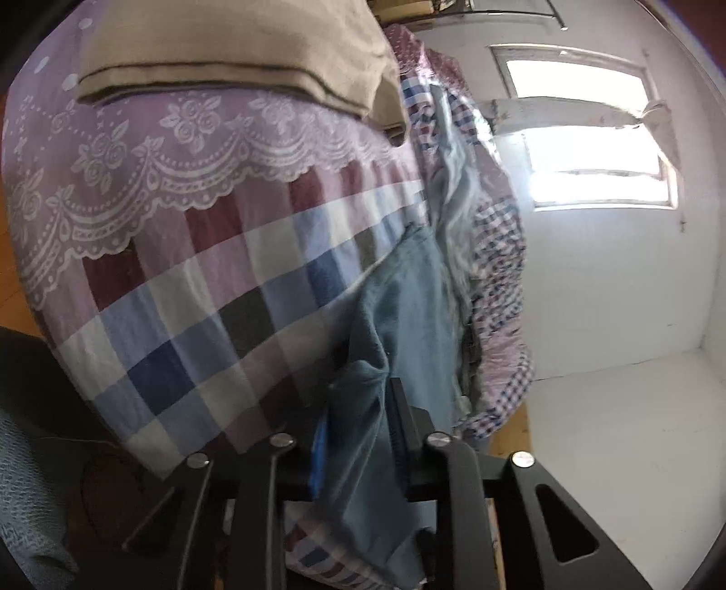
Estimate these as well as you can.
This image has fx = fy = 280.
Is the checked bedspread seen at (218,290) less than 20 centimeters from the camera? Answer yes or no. Yes.
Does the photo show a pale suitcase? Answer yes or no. No.
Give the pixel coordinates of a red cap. Can't see any red cap.
